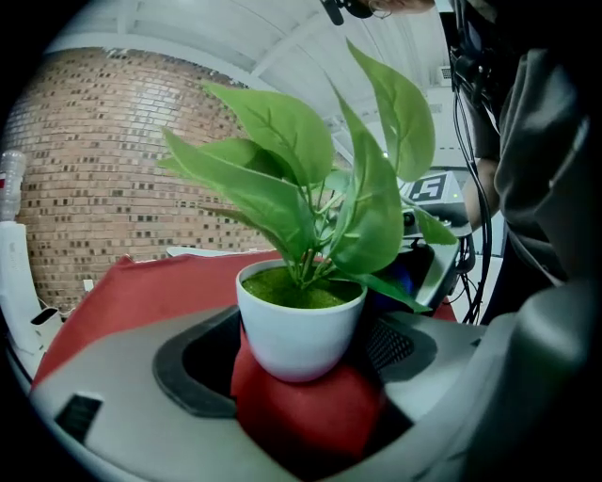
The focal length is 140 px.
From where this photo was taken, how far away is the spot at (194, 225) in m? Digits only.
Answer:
1.21
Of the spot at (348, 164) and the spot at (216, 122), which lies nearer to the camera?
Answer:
spot at (216, 122)
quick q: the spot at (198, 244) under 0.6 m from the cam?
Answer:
Nope
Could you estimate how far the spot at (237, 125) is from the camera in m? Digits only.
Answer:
1.37
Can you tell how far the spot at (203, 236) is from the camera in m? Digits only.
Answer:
1.29
